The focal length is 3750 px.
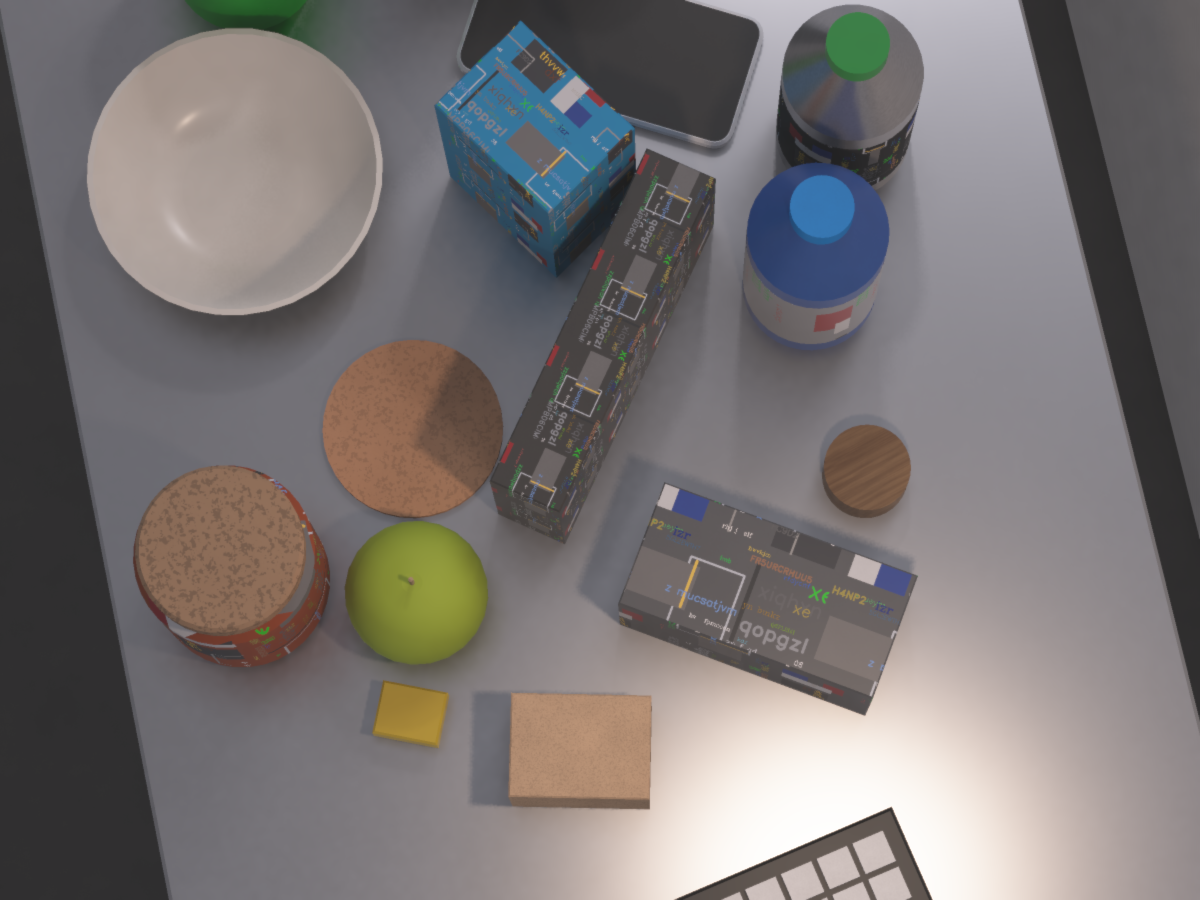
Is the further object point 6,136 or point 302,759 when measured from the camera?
point 6,136

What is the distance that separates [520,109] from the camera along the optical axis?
70.02 inches

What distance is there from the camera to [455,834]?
1.849 m

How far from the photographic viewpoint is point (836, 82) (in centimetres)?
177.4

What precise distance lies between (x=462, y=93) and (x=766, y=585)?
276mm

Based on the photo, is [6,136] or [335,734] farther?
[6,136]

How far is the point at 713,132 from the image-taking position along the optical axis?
1904 mm

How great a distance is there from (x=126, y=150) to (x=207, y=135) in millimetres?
44

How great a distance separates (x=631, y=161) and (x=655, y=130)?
0.279ft

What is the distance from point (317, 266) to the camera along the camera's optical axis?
1.881 m

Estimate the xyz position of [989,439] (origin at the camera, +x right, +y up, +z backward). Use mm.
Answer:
(195, 5, -1881)

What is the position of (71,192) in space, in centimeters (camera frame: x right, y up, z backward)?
(-27.0, 13.1, -191.3)

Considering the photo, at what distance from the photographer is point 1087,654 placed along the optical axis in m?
1.860

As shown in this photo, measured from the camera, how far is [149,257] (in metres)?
1.884

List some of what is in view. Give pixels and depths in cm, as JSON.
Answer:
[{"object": "box", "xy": [580, 751], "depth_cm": 180.3}]

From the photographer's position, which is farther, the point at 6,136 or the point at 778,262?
the point at 6,136

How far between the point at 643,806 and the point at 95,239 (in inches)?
15.86

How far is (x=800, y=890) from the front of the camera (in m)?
1.824
